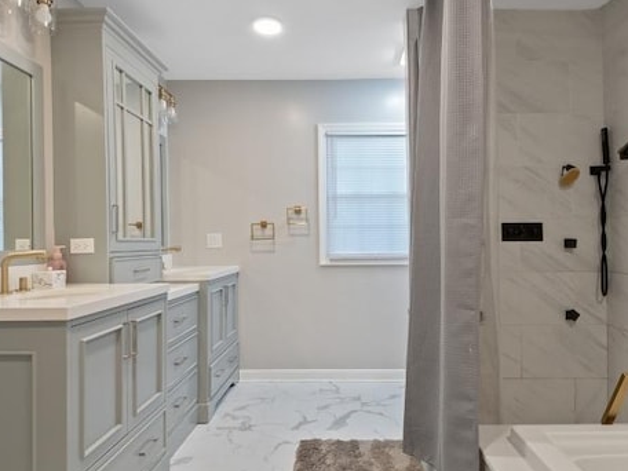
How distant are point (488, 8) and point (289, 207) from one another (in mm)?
2604

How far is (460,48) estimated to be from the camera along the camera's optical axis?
1.24 meters

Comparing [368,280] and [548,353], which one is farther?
[368,280]

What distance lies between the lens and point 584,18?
2.33 meters

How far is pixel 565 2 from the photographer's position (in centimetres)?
226

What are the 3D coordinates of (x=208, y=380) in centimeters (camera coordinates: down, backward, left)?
(95, -291, 68)

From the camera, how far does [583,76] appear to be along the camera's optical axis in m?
2.31

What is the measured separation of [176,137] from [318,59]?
137cm

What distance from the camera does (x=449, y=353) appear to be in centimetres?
122

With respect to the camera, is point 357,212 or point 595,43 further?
point 357,212

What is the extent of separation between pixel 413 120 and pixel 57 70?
1820 mm

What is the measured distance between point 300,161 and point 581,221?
86.6 inches

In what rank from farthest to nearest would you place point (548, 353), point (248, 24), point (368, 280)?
point (368, 280) → point (248, 24) → point (548, 353)

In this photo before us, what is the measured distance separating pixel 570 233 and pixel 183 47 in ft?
9.06

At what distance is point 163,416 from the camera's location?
216 centimetres

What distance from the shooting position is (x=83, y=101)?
2296 millimetres

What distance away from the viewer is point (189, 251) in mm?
3798

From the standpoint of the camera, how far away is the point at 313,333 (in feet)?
12.2

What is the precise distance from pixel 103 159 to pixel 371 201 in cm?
212

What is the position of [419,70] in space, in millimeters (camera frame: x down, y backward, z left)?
(-735, -1967, -474)

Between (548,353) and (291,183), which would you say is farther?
(291,183)

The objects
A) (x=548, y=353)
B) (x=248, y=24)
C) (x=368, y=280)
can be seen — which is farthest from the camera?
(x=368, y=280)

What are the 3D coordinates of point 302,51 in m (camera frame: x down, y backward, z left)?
(-1.31, -3.20, 0.08)
